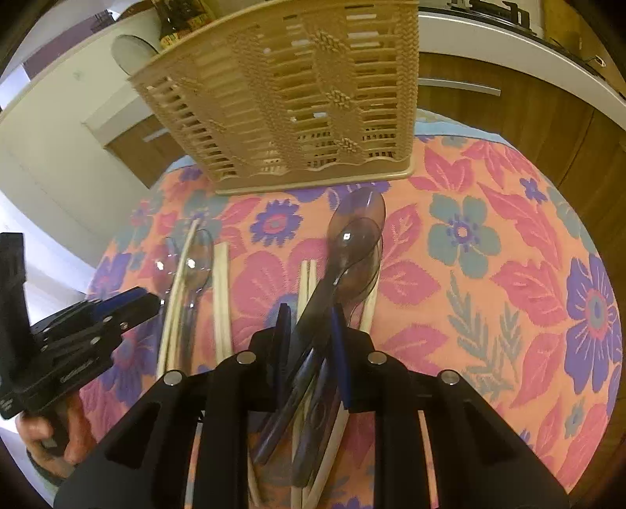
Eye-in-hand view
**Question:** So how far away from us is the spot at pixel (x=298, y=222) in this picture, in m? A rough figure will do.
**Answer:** 0.18

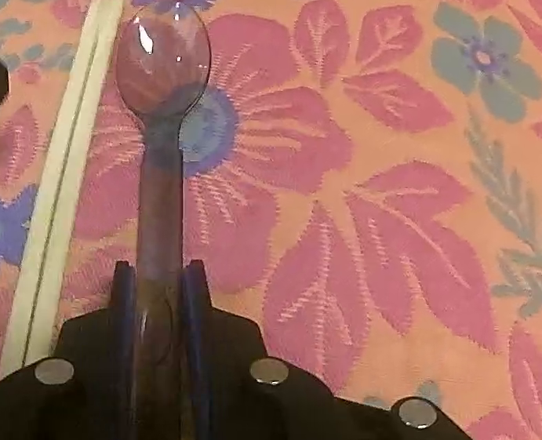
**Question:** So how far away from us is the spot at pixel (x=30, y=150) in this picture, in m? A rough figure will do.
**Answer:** 0.14

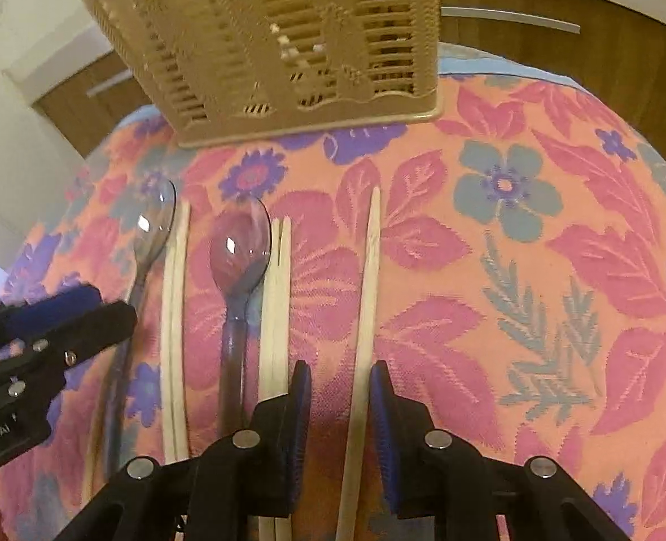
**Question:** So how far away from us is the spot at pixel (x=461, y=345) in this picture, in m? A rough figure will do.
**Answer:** 0.13

